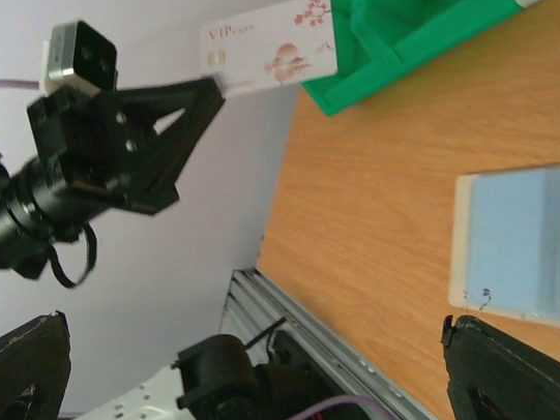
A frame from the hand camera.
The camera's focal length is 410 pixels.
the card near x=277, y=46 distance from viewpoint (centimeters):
24
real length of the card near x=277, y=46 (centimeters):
8
